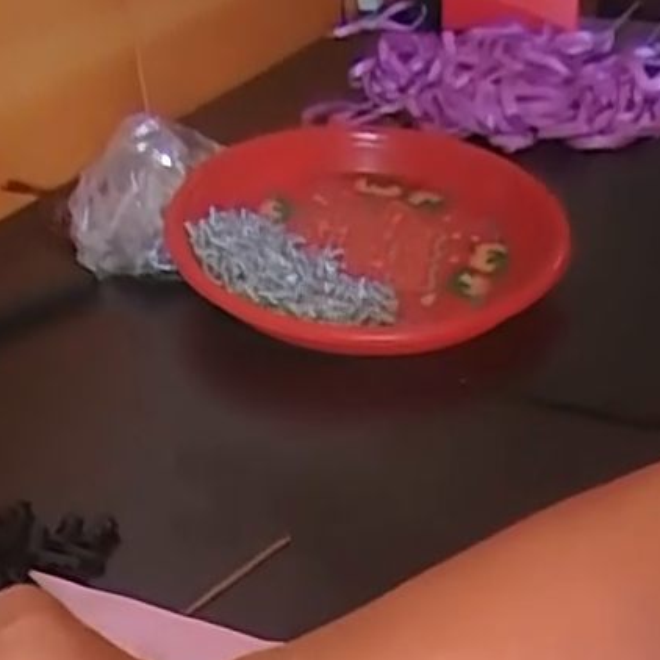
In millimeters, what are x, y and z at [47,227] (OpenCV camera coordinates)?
(-181, -66, 668)

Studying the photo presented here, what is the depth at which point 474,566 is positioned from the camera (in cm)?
31.6

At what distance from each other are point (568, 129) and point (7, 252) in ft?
1.449

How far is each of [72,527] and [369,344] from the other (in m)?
0.183

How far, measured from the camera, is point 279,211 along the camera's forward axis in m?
0.661

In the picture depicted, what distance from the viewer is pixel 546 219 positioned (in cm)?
62.1

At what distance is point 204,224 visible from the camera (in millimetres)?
621

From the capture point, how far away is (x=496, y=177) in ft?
2.216

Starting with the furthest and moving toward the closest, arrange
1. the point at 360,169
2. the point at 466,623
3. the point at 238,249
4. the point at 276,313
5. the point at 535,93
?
the point at 535,93 > the point at 360,169 > the point at 238,249 > the point at 276,313 > the point at 466,623

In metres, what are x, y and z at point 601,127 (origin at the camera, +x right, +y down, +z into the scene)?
(0.219, -0.163, 0.819)

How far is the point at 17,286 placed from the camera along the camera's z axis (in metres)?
0.683

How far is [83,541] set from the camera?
426 millimetres

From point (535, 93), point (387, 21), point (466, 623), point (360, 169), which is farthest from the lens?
point (387, 21)

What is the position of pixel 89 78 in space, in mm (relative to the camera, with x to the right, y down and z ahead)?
(-226, -237, 986)

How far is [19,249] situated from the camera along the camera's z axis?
67.0cm

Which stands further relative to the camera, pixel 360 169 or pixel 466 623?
pixel 360 169

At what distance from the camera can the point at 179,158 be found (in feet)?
2.105

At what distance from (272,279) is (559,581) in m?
0.315

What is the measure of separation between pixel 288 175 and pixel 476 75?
0.884ft

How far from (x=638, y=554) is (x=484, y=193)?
39.1 centimetres

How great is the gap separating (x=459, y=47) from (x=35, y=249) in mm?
466

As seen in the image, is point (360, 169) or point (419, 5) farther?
point (419, 5)

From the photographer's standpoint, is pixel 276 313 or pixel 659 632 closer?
pixel 659 632
